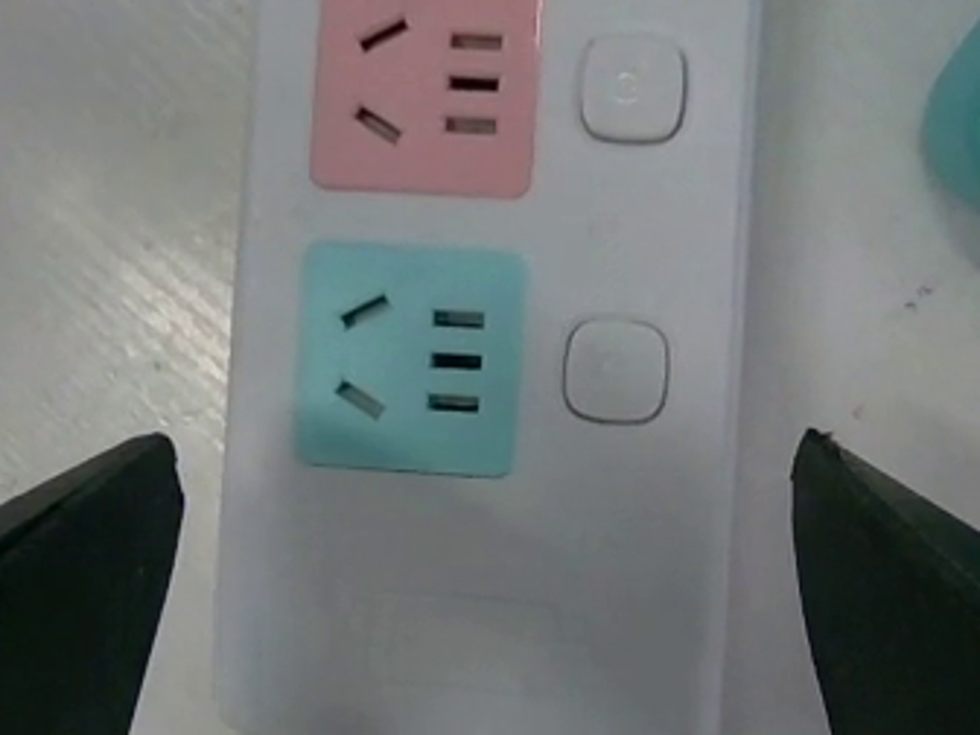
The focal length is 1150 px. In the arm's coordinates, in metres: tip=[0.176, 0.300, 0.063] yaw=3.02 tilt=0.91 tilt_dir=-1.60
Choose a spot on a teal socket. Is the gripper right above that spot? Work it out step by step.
Teal socket: pixel (409, 363)
Going straight down, the gripper lands at: (502, 455)
Offset right in the image ≈ -0.014 m
Offset up in the image ≈ 0.013 m
Image right, in the arm's axes = (cos(yaw), sin(yaw)) = (cos(3.02), sin(3.02)) = (-0.993, 0.121)
Image up, in the arm's axes = (-sin(yaw), cos(yaw)) = (-0.121, -0.993)
Move = offset right * image right + offset up * image up = -0.014 * (-0.993, 0.121) + 0.013 * (-0.121, -0.993) = (0.012, -0.015) m
New position = tip + move = (0.176, 0.300) + (0.012, -0.015) = (0.188, 0.285) m
Distance to move = sqrt(0.012^2 + (-0.015)^2) = 0.019 m
Lined up (within 0.02 m)? 0.019 < 0.02, so yes
